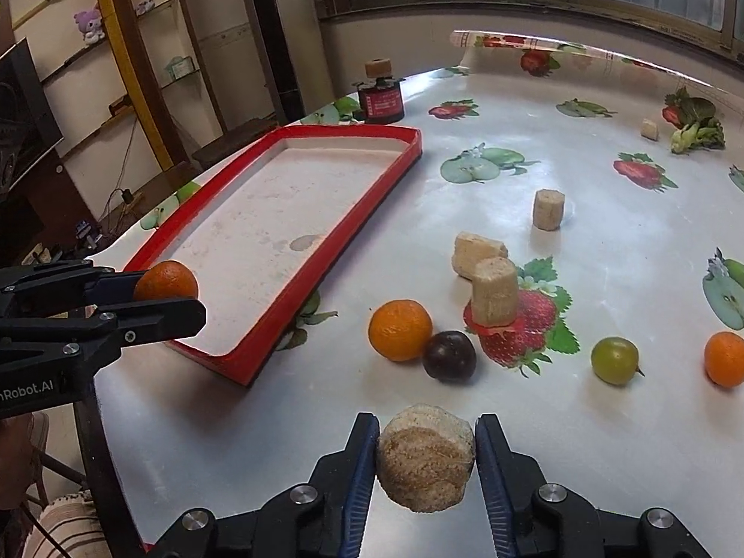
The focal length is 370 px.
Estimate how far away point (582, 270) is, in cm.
24.3
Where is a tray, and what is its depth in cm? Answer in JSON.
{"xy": [289, 216], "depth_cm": 31.4}
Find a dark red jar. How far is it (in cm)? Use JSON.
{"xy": [382, 99], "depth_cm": 41.1}
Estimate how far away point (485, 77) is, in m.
0.547
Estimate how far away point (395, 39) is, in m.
1.427
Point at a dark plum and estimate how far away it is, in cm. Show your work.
Position in the image: (449, 356)
Edges: (422, 357), (477, 357)
Span in pixels = 477 − 422 = 55 px
Actual span ≈ 2.8 cm
Depth = focal length × actual span / span in pixels = 370 × 2.8 / 55 = 18.8 cm
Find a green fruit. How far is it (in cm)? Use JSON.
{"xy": [614, 359], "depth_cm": 17.8}
